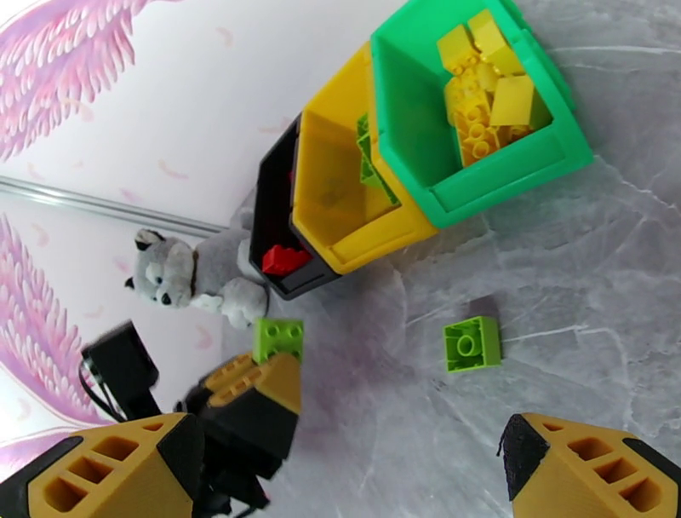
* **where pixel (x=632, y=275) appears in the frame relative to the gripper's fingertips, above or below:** above
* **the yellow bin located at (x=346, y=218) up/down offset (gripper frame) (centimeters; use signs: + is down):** 3.8
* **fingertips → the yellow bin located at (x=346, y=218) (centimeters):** 27.1
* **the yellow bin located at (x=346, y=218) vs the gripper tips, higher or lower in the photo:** higher
